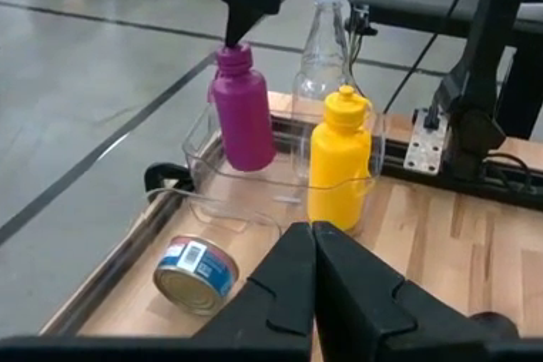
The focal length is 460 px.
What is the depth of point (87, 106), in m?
2.596
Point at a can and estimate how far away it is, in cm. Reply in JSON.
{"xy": [195, 275], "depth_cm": 45.8}
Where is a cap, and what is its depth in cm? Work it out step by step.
Position in the image: (344, 104)
Opposite edges: (325, 102), (365, 111)
Size in pixels = √((365 − 325)² + (111 − 102)²) = 41 px
Physical size ≈ 4.6 cm
Distance from the camera = focal length × physical size ÷ size in pixels = 460 × 4.6 ÷ 41 = 51.6 cm
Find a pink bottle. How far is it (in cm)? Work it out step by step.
Position in the image: (240, 83)
Opposite edges: (218, 112), (269, 104)
Size in pixels = √((269 − 218)² + (112 − 104)²) = 52 px
Physical size ≈ 6.8 cm
Distance from the camera = focal length × physical size ÷ size in pixels = 460 × 6.8 ÷ 52 = 60.2 cm
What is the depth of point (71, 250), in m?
1.730
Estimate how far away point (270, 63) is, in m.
2.983
